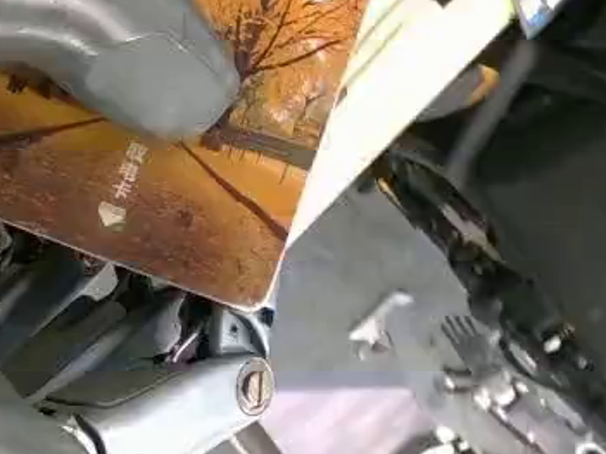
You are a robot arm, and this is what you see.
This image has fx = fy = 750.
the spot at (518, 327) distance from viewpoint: 7.0 feet
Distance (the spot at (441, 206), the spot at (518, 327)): 1.4 feet
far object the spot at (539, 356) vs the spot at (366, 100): the spot at (539, 356)
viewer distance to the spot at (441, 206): 7.7 feet
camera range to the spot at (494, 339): 7.0 feet
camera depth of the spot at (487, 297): 7.2 feet
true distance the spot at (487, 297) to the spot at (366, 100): 5.5 feet
